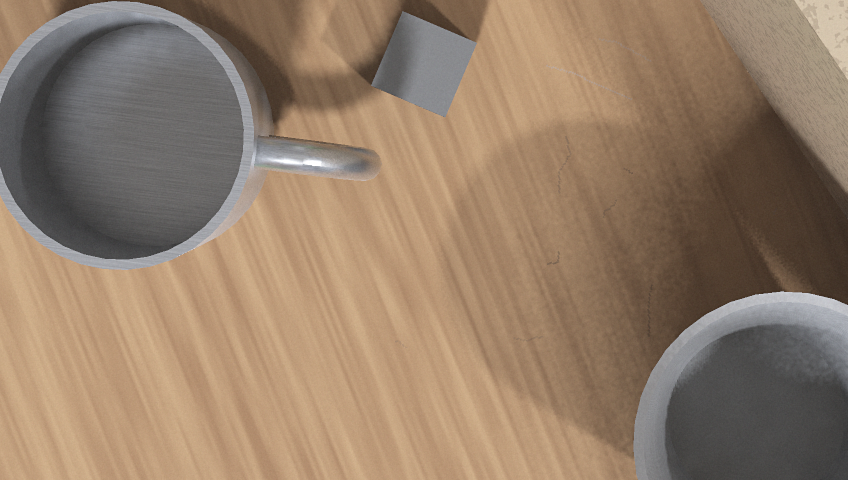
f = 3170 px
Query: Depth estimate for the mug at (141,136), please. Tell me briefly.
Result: Close to 1.030 meters.
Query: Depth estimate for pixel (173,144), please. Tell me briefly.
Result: Close to 1.030 meters.
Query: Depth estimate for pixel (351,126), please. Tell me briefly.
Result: Close to 1.034 meters.
